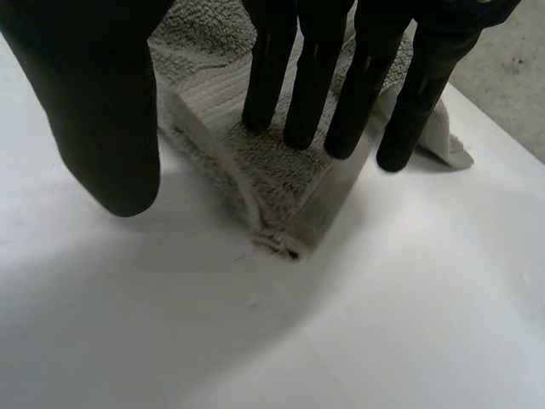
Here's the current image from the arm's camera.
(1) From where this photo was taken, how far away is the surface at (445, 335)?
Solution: 166 millimetres.
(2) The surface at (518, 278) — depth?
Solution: 215 millimetres.
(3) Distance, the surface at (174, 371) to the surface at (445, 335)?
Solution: 131 millimetres.
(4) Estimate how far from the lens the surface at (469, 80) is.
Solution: 523 millimetres.
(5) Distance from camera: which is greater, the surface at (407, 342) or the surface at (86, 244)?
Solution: The surface at (407, 342).
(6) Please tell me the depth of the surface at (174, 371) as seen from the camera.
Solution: 116 millimetres.
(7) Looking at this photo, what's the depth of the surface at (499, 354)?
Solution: 172 millimetres.
